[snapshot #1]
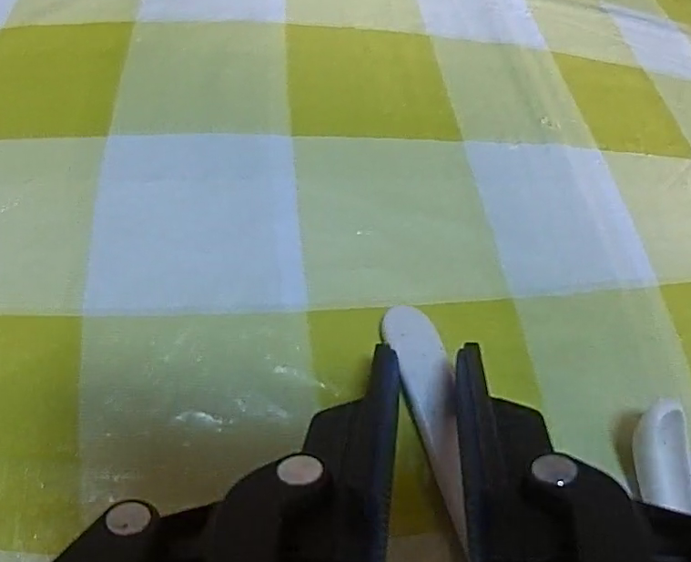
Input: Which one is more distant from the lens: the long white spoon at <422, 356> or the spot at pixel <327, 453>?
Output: I'd go with the long white spoon at <422, 356>.
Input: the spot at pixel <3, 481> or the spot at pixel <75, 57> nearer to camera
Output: That would be the spot at pixel <3, 481>.
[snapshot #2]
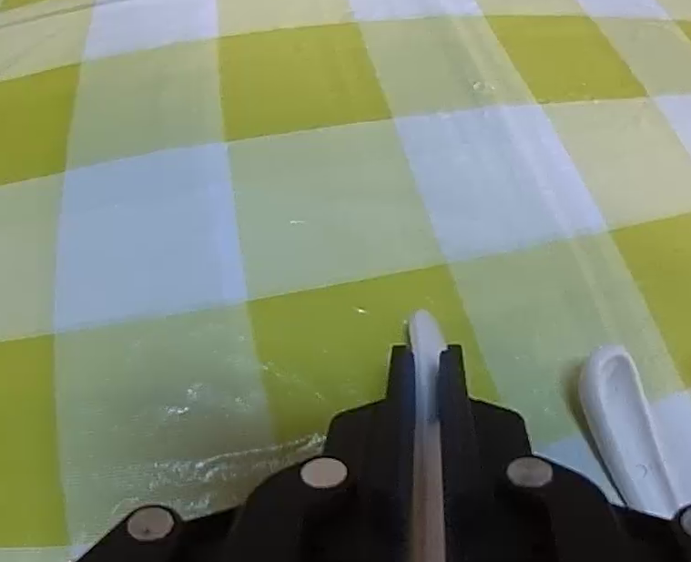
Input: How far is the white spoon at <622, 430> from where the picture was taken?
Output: Approximately 126 mm.
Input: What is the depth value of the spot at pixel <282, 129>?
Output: Looks like 180 mm.
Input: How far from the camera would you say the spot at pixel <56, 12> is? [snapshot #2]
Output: Somewhere near 212 mm.
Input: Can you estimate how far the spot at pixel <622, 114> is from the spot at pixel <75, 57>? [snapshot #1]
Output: About 214 mm, straight-line.
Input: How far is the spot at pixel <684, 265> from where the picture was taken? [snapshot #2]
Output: Close to 160 mm.
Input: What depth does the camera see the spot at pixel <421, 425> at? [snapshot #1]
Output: It's about 127 mm away.
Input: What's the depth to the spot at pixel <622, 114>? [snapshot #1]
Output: Roughly 205 mm.
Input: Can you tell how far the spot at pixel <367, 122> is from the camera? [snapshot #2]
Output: 183 mm.
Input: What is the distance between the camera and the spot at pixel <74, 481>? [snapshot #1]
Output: I'd say 109 mm.
